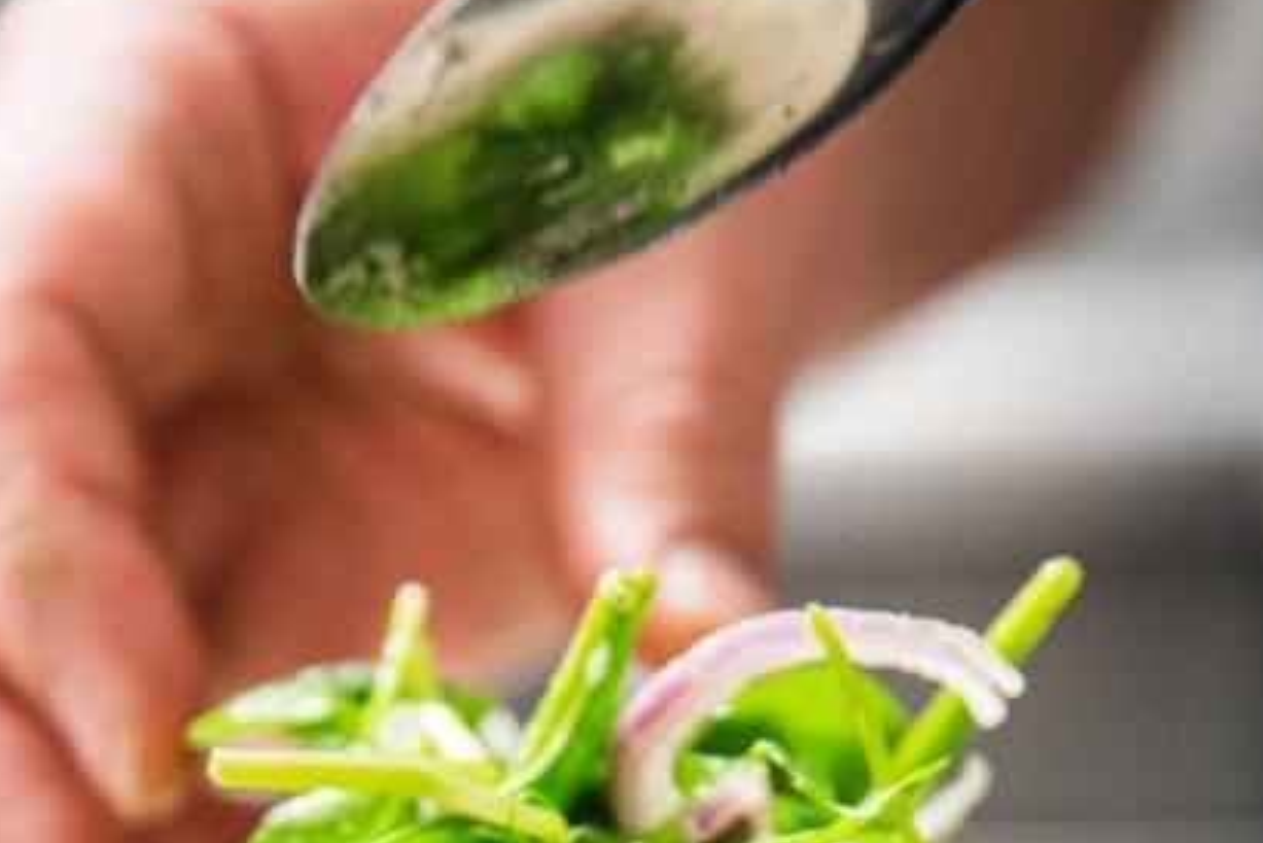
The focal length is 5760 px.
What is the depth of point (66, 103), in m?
0.62
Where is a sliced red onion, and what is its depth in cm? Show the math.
Pixel: (770, 656)
Opposite edges: (619, 736), (977, 634)
Apparent size = √((977 - 619)² + (736 - 634)²) = 372 px
True size ≈ 3.1 cm
Distance = focal length × true size / apparent size = 5760 × 3.1 / 372 = 48.0 cm
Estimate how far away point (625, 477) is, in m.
0.58
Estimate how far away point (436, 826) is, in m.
0.47
